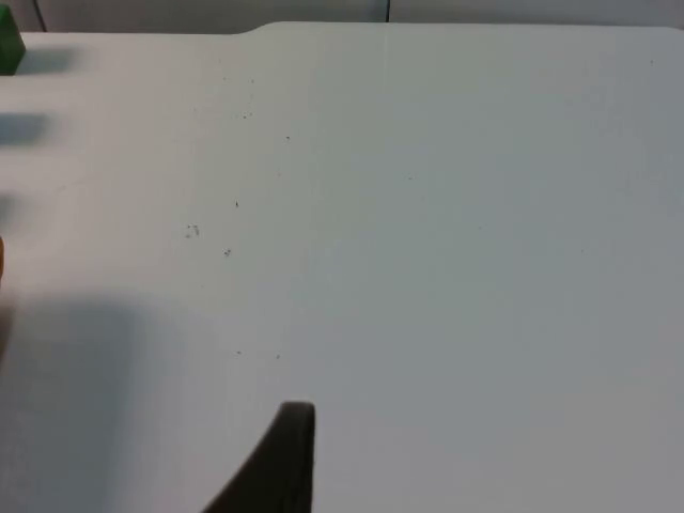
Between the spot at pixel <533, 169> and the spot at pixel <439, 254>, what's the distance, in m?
roughly 0.142 meters
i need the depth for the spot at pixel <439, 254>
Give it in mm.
The camera is 510 millimeters from the spot at pixel <439, 254>.
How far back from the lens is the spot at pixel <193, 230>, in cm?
Around 52.2 centimeters.
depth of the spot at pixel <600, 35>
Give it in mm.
Somewhere near 736 millimeters.
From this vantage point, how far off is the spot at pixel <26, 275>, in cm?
Its depth is about 48.8 centimeters.
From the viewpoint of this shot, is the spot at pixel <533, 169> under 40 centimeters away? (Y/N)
N
